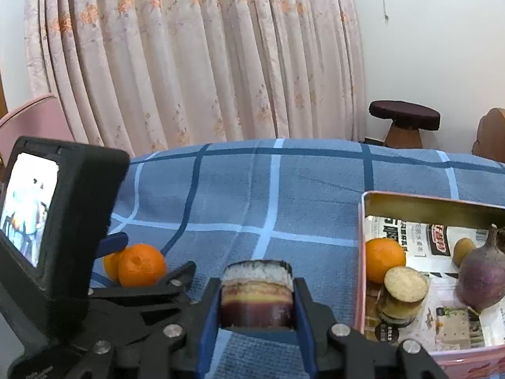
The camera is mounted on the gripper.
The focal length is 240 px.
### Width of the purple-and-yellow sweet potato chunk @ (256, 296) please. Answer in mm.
Approx. 31 mm

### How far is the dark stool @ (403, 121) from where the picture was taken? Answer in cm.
Approx. 145.6 cm

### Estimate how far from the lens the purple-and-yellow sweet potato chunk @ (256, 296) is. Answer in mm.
Approx. 97 mm

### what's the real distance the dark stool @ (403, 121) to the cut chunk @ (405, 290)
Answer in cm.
Approx. 188.2 cm

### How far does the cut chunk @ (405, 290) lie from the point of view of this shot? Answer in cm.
Approx. 12.7 cm

